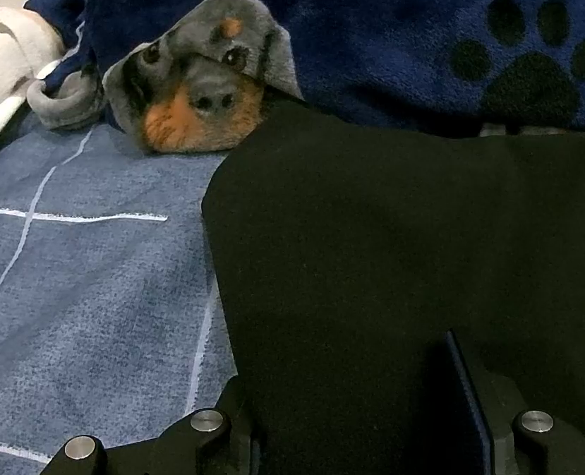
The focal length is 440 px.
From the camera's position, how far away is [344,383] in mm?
105

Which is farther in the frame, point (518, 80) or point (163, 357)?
point (518, 80)

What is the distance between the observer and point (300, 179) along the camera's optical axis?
0.142 metres

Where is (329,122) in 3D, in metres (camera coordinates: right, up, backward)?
(0.014, 0.047, -0.173)

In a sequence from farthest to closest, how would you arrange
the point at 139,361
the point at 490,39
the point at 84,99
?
the point at 84,99
the point at 490,39
the point at 139,361

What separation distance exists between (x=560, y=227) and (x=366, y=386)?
0.094 m

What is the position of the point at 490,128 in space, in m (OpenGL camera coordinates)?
(0.094, 0.053, -0.190)

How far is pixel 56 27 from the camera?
305 mm

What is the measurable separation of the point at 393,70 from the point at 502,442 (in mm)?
160

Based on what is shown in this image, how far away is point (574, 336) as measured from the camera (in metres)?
0.115

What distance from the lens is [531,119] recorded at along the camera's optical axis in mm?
182

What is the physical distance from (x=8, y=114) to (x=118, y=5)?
10.8cm

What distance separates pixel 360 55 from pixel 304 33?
28mm

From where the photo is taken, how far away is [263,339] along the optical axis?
0.112 metres

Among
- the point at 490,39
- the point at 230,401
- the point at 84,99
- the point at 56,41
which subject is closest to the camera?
the point at 230,401

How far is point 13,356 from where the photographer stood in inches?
5.59

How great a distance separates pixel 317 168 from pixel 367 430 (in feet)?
0.281

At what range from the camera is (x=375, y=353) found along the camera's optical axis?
11.0 cm

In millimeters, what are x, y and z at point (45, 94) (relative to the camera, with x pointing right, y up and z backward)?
(-178, 96, -258)

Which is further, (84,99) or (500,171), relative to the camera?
(84,99)

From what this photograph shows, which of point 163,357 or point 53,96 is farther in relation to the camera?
point 53,96

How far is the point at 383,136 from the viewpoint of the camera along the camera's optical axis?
6.44 inches
